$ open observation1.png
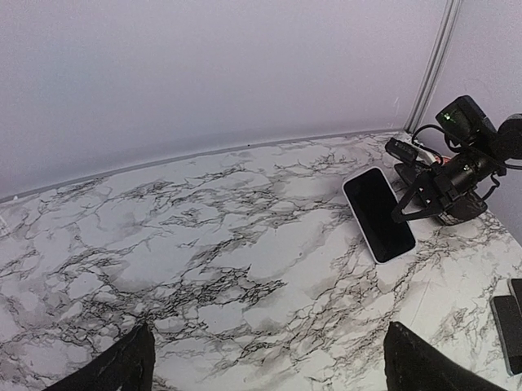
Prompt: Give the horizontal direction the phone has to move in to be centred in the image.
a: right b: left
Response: b

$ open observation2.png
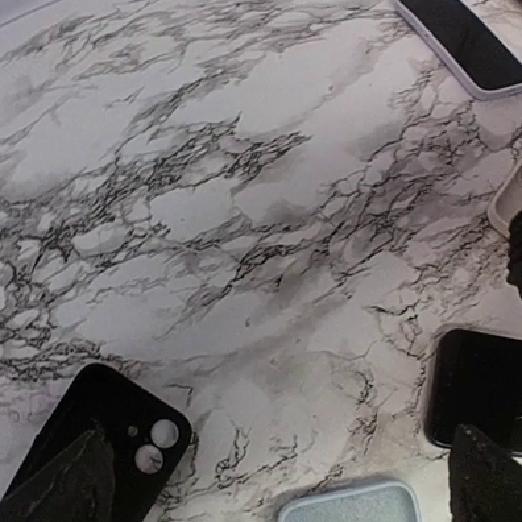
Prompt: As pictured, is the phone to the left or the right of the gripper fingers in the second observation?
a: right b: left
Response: a

